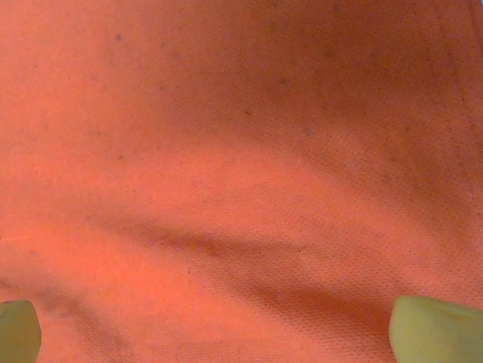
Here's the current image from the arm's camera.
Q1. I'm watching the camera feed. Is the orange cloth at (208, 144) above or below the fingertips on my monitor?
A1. Above.

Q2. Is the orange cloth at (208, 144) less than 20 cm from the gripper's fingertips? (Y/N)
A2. Y.

